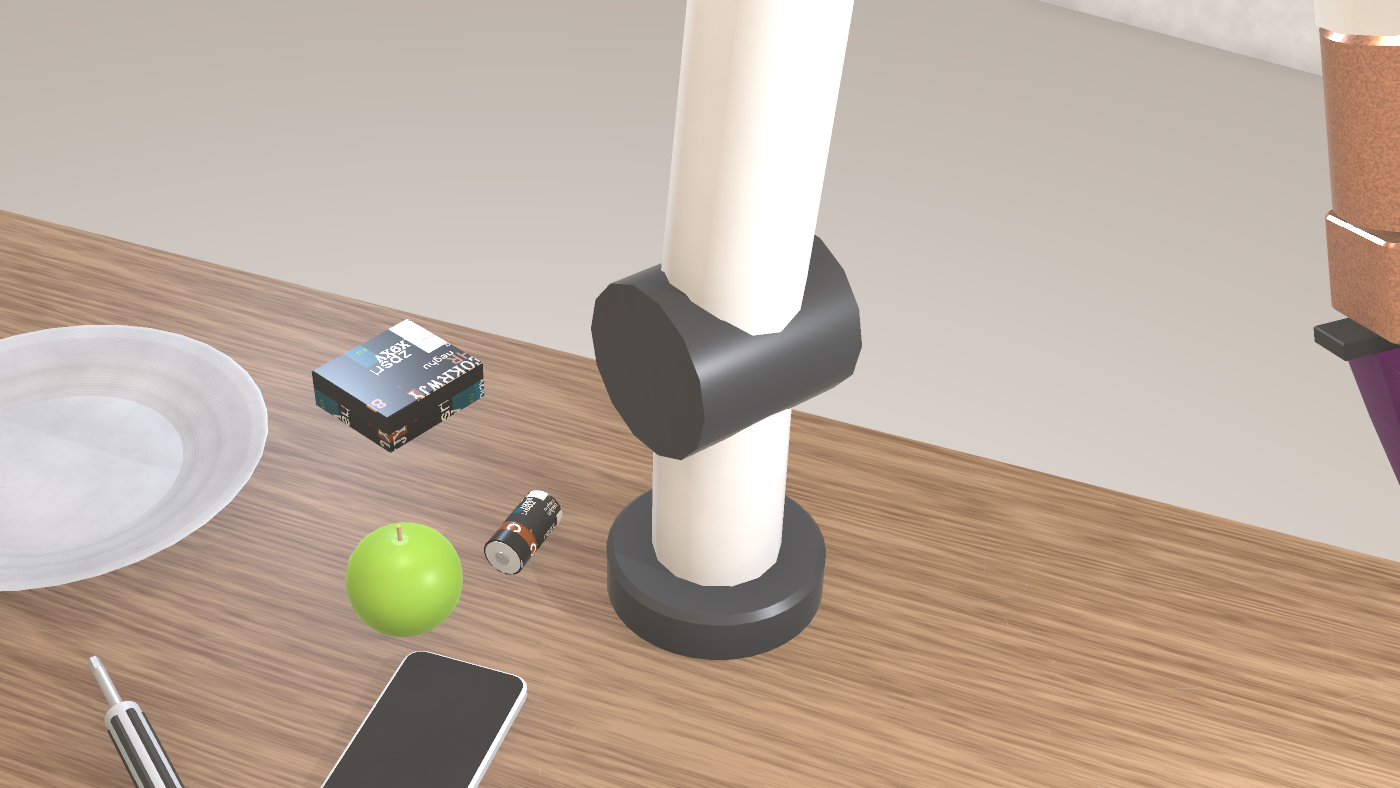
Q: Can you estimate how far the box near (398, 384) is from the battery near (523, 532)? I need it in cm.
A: They're about 16.3 centimetres apart.
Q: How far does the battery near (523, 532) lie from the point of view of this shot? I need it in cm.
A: Looks like 99.3 centimetres.
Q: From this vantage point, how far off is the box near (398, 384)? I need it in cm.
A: I'd estimate 109.6 centimetres.
